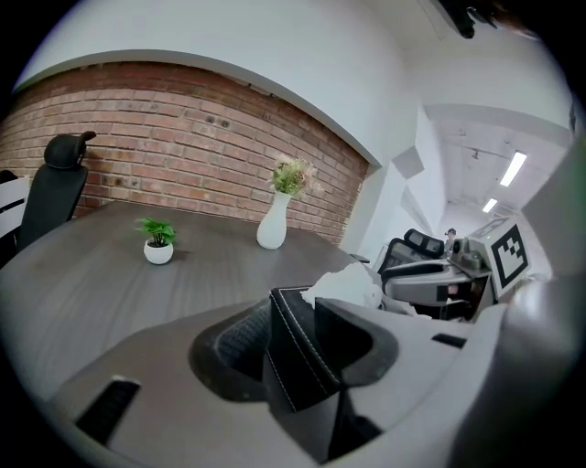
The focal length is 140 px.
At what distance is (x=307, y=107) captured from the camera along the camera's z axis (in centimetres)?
54.9

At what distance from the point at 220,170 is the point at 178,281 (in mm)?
554

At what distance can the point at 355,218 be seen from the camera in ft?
3.608

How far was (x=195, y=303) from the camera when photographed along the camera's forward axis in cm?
18.7

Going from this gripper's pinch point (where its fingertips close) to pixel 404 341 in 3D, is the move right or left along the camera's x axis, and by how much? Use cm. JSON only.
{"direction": "right", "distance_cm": 3.6}

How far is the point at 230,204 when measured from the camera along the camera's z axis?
0.660 meters

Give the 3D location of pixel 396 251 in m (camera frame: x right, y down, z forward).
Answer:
(0.888, 0.158, 1.023)

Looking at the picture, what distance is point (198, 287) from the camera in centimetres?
22.0

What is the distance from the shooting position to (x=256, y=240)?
52.2 centimetres

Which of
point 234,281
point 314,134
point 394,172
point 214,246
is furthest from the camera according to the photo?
point 394,172

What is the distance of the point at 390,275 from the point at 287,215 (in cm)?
71.1

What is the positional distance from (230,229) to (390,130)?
135.6 cm

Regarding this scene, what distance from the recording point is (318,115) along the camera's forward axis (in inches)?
23.50

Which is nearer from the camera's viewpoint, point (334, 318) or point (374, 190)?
point (334, 318)

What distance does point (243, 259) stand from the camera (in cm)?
37.0

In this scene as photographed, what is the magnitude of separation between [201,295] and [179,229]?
11.99 inches

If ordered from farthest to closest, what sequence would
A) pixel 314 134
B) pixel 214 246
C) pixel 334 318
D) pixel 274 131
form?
pixel 314 134, pixel 274 131, pixel 214 246, pixel 334 318

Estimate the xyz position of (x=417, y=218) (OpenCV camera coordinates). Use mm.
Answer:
(2116, -267, 1877)

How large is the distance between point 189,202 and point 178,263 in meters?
0.445

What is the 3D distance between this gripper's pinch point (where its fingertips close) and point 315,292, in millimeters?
44

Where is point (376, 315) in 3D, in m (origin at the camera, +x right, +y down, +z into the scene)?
(0.045, 0.044, 0.061)

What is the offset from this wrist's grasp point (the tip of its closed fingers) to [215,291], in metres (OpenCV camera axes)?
(-0.157, 0.057, 0.121)

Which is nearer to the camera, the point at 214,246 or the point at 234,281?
the point at 234,281

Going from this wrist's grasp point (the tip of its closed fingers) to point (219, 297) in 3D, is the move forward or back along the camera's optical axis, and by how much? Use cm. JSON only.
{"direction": "forward", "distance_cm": 11.1}

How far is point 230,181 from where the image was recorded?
618 mm

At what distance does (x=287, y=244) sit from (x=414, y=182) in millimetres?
1806

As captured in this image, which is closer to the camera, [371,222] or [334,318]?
[334,318]
